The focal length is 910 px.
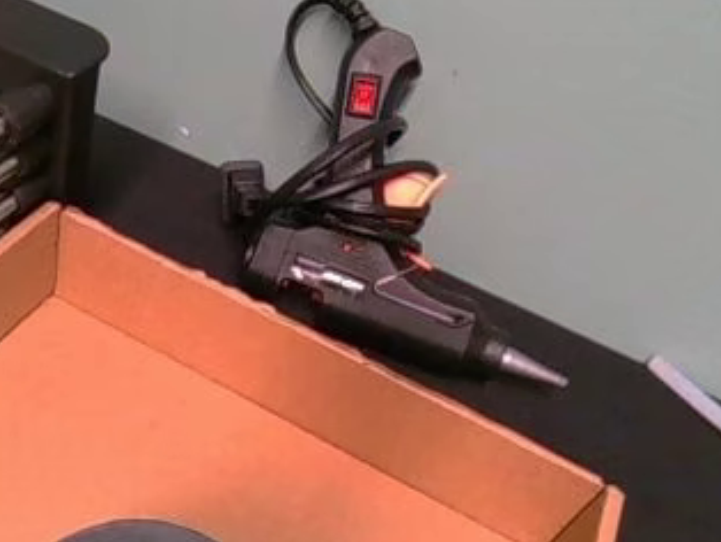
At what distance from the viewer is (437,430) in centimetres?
28.3

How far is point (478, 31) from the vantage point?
1.101ft

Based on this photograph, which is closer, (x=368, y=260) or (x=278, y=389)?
(x=278, y=389)

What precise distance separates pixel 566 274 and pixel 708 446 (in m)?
0.08

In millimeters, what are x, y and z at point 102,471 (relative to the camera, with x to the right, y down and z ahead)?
(-79, 61, 266)

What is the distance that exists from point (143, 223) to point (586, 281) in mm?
178

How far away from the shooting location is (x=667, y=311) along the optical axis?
1.203 feet

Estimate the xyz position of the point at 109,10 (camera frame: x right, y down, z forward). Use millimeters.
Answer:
(-108, -112, 387)

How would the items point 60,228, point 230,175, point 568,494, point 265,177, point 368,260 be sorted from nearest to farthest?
point 568,494, point 60,228, point 368,260, point 230,175, point 265,177

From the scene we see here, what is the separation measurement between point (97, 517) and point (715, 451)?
0.764 feet

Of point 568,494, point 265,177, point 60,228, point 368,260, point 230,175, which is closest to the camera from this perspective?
point 568,494

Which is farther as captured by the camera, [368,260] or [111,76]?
[111,76]

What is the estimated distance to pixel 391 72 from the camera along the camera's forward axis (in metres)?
0.33

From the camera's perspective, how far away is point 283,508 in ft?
0.91

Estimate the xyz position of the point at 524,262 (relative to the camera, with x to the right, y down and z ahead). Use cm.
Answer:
(6.5, -0.3, 37.8)

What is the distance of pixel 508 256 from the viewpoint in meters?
0.38

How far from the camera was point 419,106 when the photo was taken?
35.8 cm

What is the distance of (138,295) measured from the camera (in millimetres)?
301

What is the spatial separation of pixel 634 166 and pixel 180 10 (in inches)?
7.38

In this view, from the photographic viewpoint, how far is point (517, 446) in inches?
10.86

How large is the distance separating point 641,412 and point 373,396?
12.9cm

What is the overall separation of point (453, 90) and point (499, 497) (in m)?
0.15

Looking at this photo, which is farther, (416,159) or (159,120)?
(159,120)
